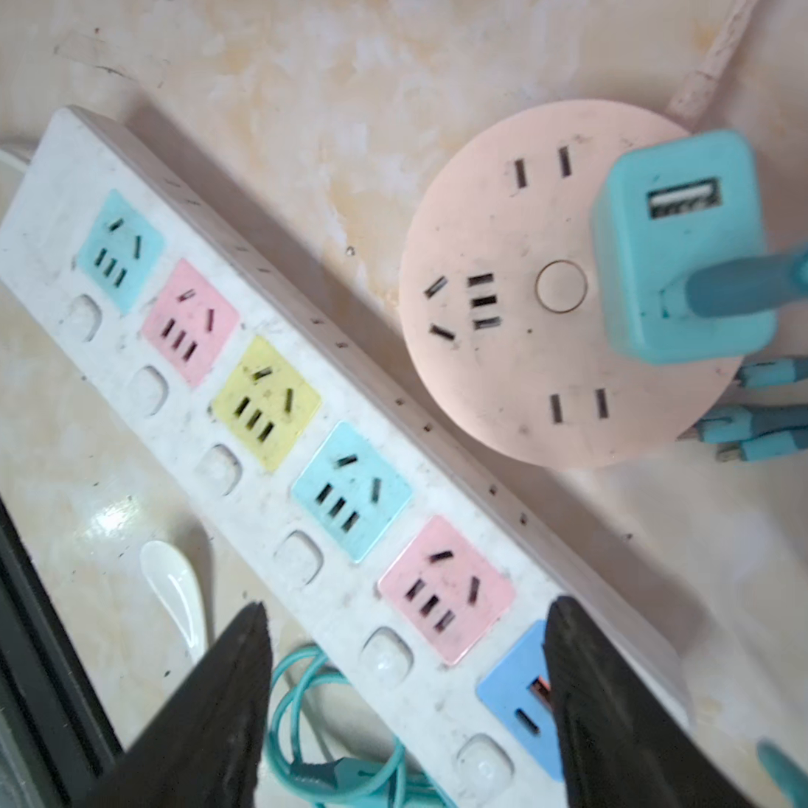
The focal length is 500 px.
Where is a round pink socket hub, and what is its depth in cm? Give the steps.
Location: (523, 370)
Edge pixels: (518, 114), (600, 466)
Span in pixels = sqrt((600 - 518)^2 + (466 - 114)^2) = 361 px
True span ≈ 10.0 cm
Distance from the camera = focal length * true span / span in pixels = 500 * 10.0 / 361 = 13.9 cm
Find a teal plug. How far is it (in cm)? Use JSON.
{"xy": [680, 197], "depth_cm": 9.5}
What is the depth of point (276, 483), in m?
0.17
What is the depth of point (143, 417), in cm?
19.3
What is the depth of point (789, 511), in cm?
15.4
